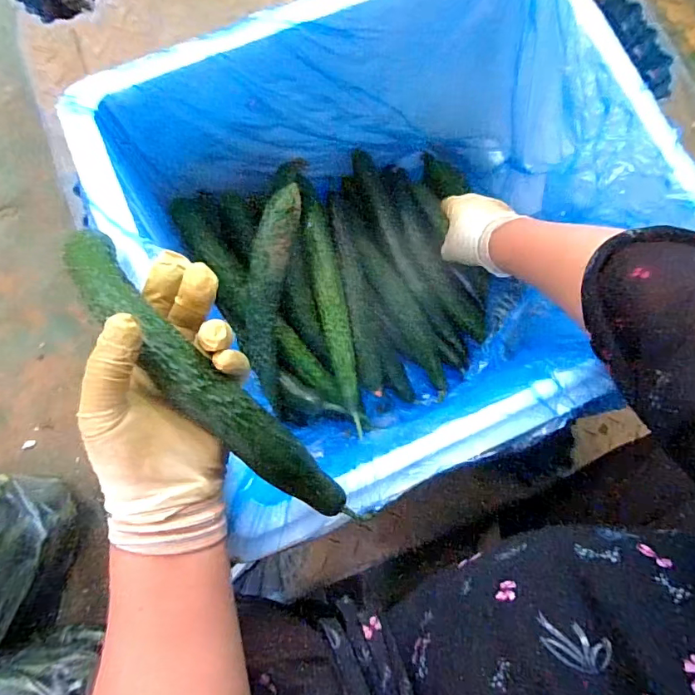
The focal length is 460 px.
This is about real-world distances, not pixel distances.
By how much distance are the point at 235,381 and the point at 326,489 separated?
0.089 metres

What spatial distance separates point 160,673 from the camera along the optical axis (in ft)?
0.798

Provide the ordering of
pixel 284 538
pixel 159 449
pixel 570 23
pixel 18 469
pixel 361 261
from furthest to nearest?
pixel 18 469
pixel 361 261
pixel 570 23
pixel 284 538
pixel 159 449

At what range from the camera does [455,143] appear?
1.921ft

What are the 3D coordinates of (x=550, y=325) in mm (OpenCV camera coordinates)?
(213, -23, 483)

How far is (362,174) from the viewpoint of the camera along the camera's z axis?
0.595 m

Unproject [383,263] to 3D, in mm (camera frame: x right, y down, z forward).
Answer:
(45, -104, 567)

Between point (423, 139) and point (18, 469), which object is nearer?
point (423, 139)

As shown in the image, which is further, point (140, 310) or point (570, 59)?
point (570, 59)

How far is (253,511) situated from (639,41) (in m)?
0.950

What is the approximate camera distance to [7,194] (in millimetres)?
837

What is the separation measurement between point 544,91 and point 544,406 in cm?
32.3

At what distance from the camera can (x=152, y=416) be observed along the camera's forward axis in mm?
255

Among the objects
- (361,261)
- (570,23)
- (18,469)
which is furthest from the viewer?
(18,469)

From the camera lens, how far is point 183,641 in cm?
25.0

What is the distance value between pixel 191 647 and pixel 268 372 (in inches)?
10.42

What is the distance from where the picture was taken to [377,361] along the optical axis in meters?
0.521

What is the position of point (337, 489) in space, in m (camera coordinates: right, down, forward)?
(-0.006, 0.092, 0.299)

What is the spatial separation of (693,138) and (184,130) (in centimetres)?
72.8

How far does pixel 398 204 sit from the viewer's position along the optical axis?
0.607m

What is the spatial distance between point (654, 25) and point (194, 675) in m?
1.047

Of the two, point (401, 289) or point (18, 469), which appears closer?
point (401, 289)

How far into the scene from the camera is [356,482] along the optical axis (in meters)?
0.321
